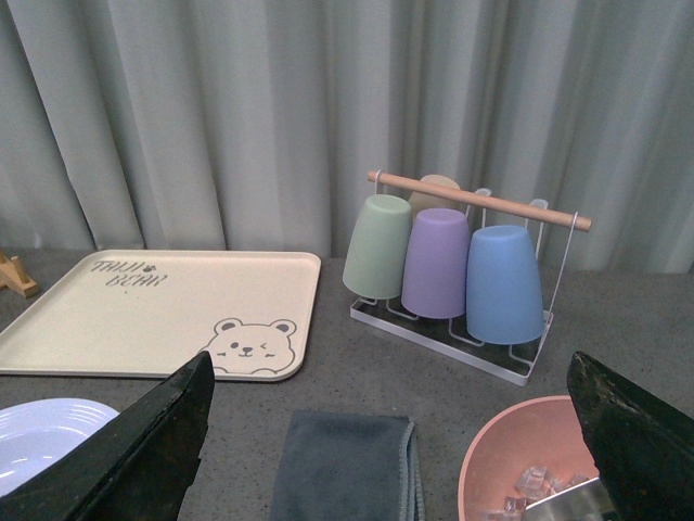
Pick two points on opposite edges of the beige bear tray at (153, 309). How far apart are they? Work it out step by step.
True size ≈ 38.9 cm
Edges: (22, 313), (310, 317)
Size in the image = √((310 − 22)² + (317 − 313)²) = 288 px
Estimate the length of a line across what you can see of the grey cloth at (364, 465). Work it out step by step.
True size ≈ 12.2 cm
Edges: (279, 465), (418, 465)
Size in the image = 418 − 279 = 139 px
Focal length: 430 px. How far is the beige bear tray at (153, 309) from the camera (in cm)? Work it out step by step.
Depth = focal length × true size / size in the image = 430 × 38.9 / 288 = 58.1 cm
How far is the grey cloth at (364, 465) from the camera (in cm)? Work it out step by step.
Depth = focal length × true size / size in the image = 430 × 12.2 / 139 = 37.7 cm
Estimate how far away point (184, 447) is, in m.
0.085
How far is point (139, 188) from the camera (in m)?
0.675
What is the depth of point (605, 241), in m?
0.664
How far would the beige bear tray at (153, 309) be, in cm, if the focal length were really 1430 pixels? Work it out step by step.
Depth = focal length × true size / size in the image = 1430 × 38.9 / 288 = 193.1 cm
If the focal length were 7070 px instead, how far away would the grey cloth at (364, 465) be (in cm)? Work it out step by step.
Depth = focal length × true size / size in the image = 7070 × 12.2 / 139 = 620.5 cm
